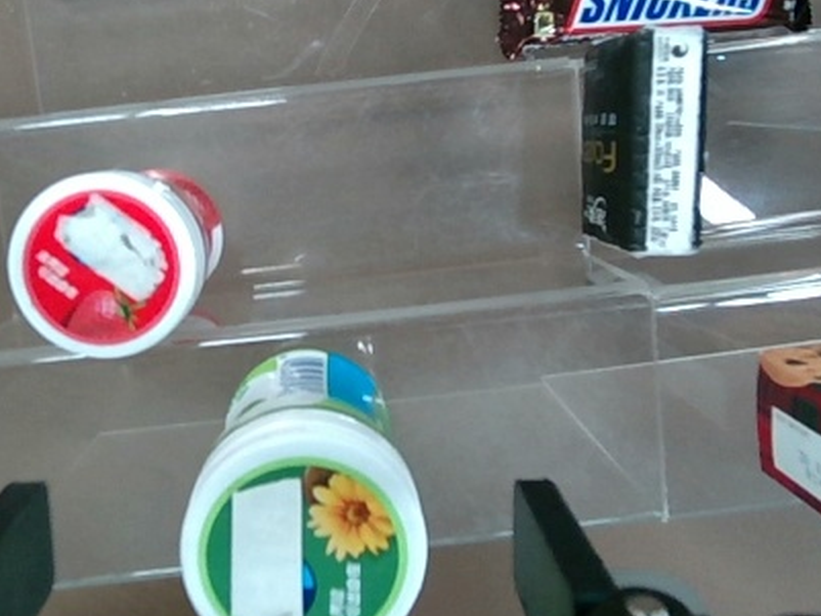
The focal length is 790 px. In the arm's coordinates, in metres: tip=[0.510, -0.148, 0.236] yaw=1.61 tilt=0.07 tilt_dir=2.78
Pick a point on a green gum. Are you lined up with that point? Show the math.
Green gum: at (304, 541)
Going straight down, the gripper lands at: (288, 463)
Gap right in the picture ≈ 0.002 m
Gap up in the picture ≈ -0.017 m
Picture right, in the arm's axes = (cos(yaw), sin(yaw)) = (cos(1.61), sin(1.61)) = (-0.039, 0.999)
Picture up, in the arm's axes = (-sin(yaw), cos(yaw)) = (-0.999, -0.039)
Move = gap right × picture right + gap up × picture up = 0.002 × (-0.039, 0.999) + (-0.017) × (-0.999, -0.039) = (0.017, 0.003) m
Goal = tip + move = (0.510, -0.148) + (0.017, 0.003) = (0.527, -0.145) m
Length of the move = √(0.017² + 0.003²) = 0.017 m
Lined up (within 0.02 m)? 0.017 < 0.02, so yes
